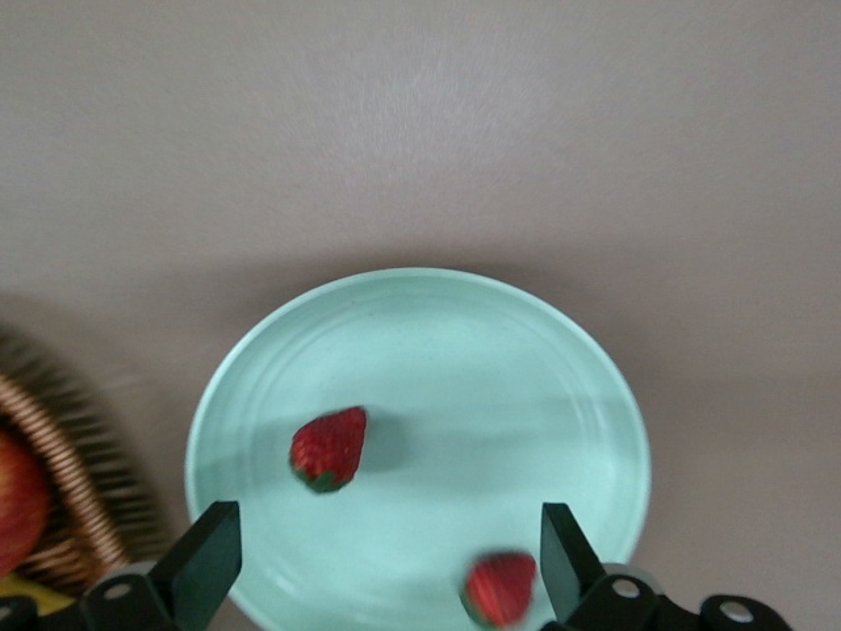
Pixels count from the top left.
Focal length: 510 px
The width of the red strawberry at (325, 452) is 3 cm.
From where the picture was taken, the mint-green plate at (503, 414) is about 23 cm away.
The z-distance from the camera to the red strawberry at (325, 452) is 21 cm.
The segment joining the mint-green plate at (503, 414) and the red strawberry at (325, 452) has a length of 8 cm.
